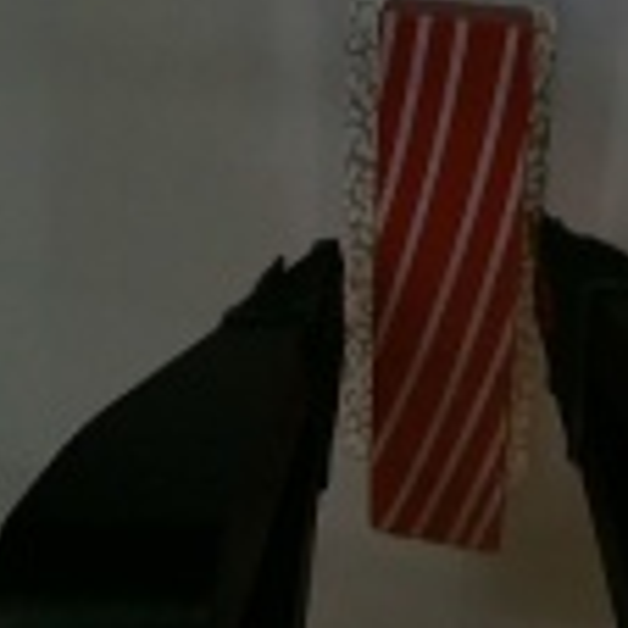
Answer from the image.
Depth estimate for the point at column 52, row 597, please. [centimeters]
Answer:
Approx. 7.5 cm
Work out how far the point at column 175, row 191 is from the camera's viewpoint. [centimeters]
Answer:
Approx. 20.0 cm
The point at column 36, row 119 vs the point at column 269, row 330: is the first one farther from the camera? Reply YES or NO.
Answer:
YES
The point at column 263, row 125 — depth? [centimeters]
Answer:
Approx. 18.8 cm
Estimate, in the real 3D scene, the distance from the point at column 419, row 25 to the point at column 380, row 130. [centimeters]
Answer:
Approx. 1.5 cm
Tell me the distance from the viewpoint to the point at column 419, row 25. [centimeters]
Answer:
Approx. 14.0 cm
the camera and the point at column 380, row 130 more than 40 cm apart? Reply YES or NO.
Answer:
NO
